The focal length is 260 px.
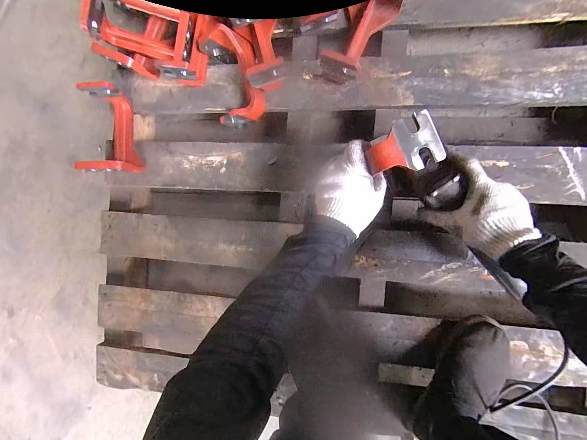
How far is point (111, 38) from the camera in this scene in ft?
1.65

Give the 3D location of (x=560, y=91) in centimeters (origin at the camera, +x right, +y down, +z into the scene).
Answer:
(46.0, -22.2, 44.6)

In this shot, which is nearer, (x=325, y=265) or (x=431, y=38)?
(x=325, y=265)

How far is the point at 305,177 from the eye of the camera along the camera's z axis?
0.54 meters

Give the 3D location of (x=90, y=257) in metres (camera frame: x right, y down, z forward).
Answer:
(-0.572, 0.106, 0.730)

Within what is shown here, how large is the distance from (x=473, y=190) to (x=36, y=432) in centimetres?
128.9

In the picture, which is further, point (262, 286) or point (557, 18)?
point (557, 18)

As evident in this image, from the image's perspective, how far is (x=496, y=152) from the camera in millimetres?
462

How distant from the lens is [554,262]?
281mm

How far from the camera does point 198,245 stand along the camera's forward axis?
1.825ft

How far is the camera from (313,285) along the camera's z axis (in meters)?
0.32

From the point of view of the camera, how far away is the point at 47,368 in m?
0.77

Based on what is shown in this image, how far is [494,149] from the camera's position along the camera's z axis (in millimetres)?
463

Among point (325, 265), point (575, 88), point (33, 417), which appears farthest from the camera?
point (33, 417)

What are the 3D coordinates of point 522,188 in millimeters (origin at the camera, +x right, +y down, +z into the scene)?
(400, -56, 454)

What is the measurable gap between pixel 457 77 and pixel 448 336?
469mm

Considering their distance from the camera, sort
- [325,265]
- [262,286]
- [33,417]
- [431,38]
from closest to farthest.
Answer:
[262,286] → [325,265] → [431,38] → [33,417]

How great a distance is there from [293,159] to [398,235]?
258mm

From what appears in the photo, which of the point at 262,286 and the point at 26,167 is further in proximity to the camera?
the point at 26,167

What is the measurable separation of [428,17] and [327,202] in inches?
16.52

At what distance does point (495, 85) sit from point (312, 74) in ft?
1.08

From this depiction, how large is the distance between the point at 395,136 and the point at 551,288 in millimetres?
244

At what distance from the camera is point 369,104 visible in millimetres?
500
